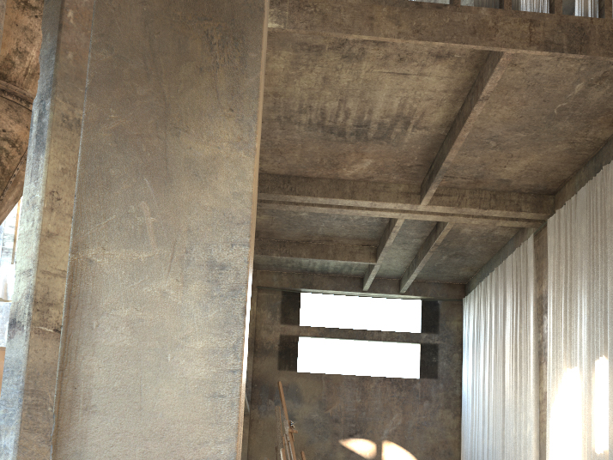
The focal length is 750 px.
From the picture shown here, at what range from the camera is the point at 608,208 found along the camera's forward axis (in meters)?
16.5

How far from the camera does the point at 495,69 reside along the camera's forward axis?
13.9 meters

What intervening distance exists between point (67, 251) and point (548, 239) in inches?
642

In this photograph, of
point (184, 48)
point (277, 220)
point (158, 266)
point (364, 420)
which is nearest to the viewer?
point (158, 266)

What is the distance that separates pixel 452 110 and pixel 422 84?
1.22 metres

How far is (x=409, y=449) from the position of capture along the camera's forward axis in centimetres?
2726

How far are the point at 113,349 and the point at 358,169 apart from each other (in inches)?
610

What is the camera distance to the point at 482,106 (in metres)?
15.2

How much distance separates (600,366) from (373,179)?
7571 millimetres

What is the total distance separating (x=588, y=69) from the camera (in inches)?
583

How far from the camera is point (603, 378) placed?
1555cm

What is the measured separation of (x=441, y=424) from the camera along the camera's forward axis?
2762 cm

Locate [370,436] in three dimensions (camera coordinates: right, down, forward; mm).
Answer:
(2386, 7640, 27336)

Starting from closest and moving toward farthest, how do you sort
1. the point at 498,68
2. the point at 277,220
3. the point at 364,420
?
the point at 498,68 < the point at 277,220 < the point at 364,420

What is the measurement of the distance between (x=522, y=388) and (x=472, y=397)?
17.3 feet

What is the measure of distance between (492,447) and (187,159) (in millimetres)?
20330

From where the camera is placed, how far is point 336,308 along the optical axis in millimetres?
58084

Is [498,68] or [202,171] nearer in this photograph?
[202,171]

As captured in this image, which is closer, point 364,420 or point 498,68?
point 498,68

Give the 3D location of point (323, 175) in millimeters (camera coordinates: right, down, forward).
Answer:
(439, -1369, 20121)

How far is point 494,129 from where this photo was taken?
56.4ft

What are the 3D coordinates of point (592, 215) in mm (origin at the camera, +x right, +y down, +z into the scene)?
(6498, -315, 17318)

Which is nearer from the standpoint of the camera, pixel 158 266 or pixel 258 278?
pixel 158 266
